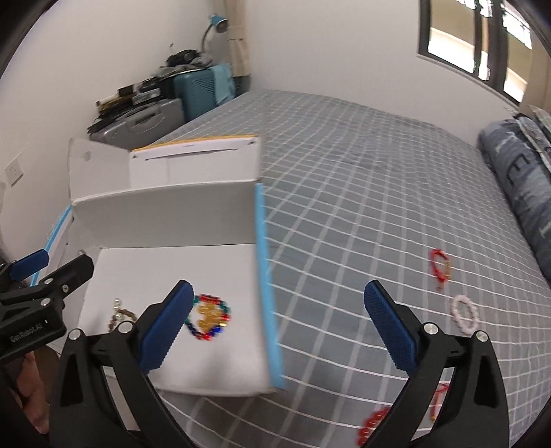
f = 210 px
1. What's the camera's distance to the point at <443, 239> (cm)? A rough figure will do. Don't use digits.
Thirty-six centimetres.
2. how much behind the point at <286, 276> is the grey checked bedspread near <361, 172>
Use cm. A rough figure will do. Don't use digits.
Twenty-five centimetres.
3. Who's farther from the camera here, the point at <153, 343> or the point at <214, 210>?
The point at <214, 210>.
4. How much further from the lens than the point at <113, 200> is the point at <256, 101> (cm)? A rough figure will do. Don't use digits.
Seventy-three centimetres.
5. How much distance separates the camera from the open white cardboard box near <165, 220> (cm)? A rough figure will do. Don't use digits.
Twenty-eight centimetres.
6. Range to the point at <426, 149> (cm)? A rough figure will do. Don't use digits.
Seventy-one centimetres.
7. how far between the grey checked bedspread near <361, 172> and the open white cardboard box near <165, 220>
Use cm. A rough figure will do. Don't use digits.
Forty-nine centimetres.
